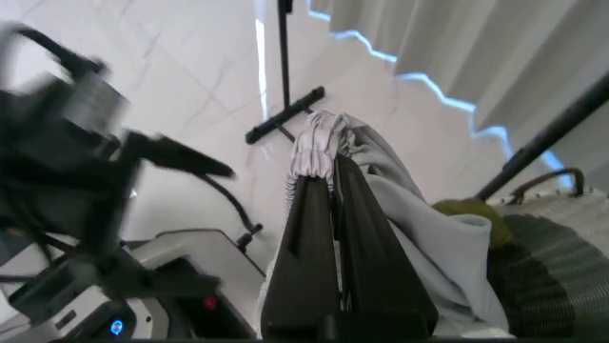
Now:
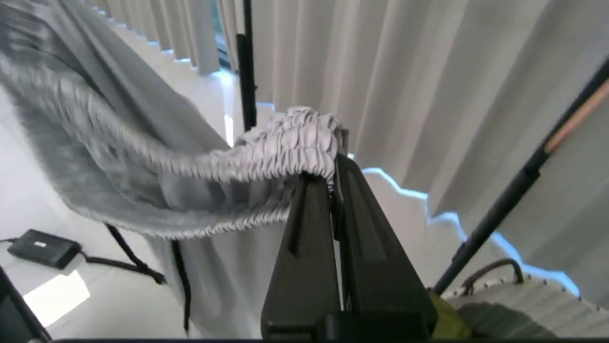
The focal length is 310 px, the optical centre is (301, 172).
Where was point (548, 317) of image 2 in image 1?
[598, 233]
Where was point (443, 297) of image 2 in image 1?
[489, 203]
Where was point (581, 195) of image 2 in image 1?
out of view
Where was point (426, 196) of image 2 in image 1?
[473, 108]
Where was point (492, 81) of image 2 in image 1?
out of view
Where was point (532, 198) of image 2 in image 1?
[605, 111]
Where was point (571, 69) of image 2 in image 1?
out of view
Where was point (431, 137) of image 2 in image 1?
[492, 36]
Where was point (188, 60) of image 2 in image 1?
out of view
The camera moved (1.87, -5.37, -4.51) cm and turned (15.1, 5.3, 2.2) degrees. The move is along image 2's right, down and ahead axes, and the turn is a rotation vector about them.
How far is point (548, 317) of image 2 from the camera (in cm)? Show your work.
Same point in image 1: (598, 233)
Lens distortion: too large to triangulate
Estimated depth ~ 72.0 cm
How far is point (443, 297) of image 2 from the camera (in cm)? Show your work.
Same point in image 1: (489, 203)
Lens distortion: small
Corrected for the turn = (489, 203) rotated by (-15.1, -5.3, -2.2) degrees = (464, 279)
Shift in x = 464 - 443 = 21 px
Pixels from centre = 464 - 301 = 163 px
Depth = (focal length * move right - pixels from centre * move ahead) / shift = (310 * 1.87 - 163 * (-4.51)) / 21 = (579.7 - (-735.13)) / 21 = 1314.83 / 21 = 62.6 cm
